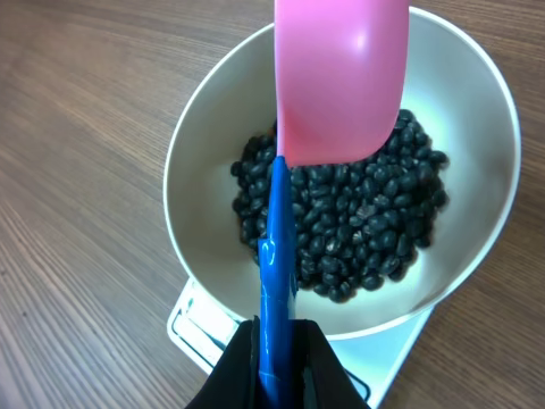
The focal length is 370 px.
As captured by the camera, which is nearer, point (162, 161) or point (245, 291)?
point (245, 291)

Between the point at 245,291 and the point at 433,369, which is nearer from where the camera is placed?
the point at 245,291

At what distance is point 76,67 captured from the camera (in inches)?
17.65

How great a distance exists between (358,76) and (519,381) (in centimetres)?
19.9

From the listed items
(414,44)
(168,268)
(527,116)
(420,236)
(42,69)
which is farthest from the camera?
(42,69)

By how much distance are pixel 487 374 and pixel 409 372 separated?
0.042 metres

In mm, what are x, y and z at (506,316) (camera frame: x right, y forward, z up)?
(136, 208, -65)

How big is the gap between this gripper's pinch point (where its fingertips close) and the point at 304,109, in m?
0.062

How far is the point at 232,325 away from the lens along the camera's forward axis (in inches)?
9.95

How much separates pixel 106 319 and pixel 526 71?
377 millimetres

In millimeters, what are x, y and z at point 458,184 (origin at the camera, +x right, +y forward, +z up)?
(101, 197, 11)

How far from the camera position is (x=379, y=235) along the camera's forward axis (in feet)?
0.647

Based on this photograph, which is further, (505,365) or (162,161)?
(162,161)

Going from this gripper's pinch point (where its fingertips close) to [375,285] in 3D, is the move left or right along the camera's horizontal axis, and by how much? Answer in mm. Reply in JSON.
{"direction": "right", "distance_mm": 54}

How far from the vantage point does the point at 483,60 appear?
15.0 centimetres

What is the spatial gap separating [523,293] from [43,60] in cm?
57.3

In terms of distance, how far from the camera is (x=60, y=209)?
38.6 centimetres

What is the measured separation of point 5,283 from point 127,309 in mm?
174

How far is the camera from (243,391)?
6.2cm

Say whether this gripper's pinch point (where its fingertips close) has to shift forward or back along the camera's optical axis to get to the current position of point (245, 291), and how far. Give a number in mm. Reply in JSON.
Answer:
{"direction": "forward", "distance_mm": 97}

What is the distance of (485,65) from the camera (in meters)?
0.150

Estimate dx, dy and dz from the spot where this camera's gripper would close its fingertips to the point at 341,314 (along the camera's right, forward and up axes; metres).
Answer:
(0.033, 0.091, -0.021)

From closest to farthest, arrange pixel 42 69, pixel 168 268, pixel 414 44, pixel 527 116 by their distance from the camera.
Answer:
1. pixel 414 44
2. pixel 527 116
3. pixel 168 268
4. pixel 42 69

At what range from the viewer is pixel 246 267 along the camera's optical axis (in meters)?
0.216

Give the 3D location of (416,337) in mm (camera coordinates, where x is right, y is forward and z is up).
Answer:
(81, 205, -75)

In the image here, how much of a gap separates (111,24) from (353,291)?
1.414 feet

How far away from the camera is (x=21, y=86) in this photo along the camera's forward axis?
19.13 inches
